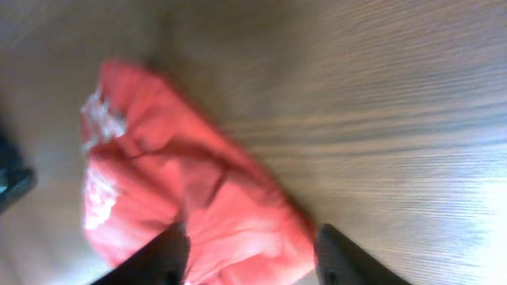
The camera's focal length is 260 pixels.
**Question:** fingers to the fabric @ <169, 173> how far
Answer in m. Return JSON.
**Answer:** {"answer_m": 0.122}

